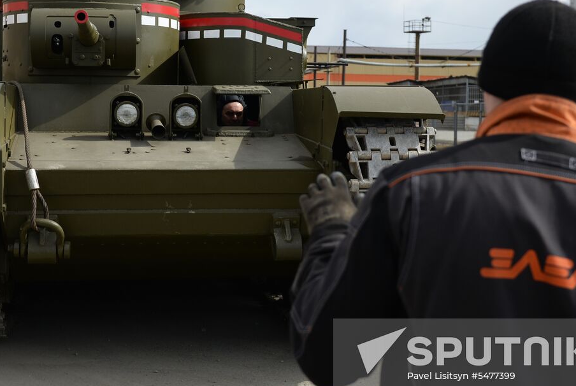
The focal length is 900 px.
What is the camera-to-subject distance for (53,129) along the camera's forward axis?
244 inches

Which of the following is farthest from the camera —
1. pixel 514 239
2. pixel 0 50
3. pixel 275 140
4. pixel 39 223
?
pixel 0 50

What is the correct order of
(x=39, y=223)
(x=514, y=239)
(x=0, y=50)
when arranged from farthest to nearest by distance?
(x=0, y=50), (x=39, y=223), (x=514, y=239)

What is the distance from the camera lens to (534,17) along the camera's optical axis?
182 cm

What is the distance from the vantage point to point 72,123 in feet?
20.5

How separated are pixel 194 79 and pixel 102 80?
909 millimetres

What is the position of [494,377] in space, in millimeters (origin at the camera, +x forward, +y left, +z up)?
(1839, -417, -372)

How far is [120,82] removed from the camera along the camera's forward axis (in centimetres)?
654

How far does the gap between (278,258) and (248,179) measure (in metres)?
0.51

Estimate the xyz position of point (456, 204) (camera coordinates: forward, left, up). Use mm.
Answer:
(1759, -329, -23)

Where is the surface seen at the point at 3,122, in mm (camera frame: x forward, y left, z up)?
(5454, 1714, 425)

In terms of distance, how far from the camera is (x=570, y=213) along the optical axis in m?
1.75

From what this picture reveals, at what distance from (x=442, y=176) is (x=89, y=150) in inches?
168

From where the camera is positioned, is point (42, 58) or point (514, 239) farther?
point (42, 58)

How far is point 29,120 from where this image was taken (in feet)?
20.3

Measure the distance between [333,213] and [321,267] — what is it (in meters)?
0.16

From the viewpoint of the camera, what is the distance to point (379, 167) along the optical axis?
17.7ft

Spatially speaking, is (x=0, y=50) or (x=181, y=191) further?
(x=0, y=50)

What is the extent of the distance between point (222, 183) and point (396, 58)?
1921 inches

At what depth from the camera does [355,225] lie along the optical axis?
1852mm

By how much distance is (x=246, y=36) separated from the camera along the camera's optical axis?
23.6ft

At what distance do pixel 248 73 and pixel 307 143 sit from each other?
4.59 ft

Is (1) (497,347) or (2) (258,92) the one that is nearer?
(1) (497,347)
